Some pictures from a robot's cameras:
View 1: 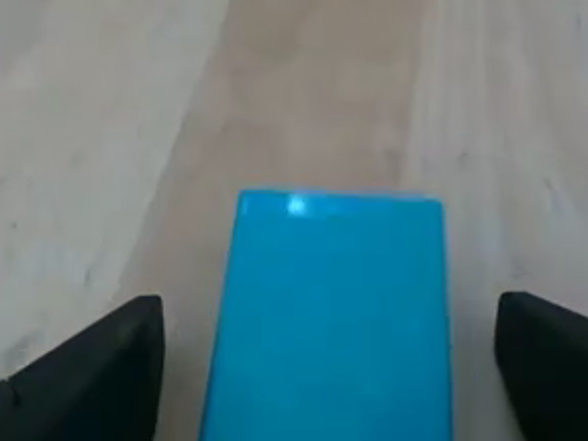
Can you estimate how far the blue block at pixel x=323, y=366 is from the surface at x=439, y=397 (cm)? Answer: 1.5 cm.
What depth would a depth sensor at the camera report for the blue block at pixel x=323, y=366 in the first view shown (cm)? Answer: 8.8 cm.
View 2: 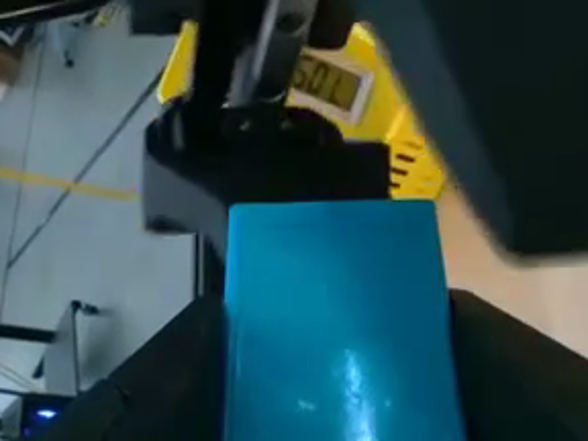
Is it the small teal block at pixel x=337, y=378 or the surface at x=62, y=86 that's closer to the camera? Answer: The small teal block at pixel x=337, y=378.
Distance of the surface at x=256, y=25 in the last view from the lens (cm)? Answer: 13.9 cm.
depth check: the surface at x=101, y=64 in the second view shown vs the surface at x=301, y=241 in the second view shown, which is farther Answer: The surface at x=101, y=64 in the second view shown.
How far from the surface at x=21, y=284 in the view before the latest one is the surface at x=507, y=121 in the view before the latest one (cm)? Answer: 9.5 cm.
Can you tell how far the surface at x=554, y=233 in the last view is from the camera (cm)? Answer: 6.3 cm.
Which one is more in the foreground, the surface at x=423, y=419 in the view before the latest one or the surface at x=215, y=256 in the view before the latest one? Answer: The surface at x=423, y=419 in the view before the latest one.
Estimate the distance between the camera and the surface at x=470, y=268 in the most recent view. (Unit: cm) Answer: 31.3 cm.
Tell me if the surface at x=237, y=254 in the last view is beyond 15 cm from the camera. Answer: No.
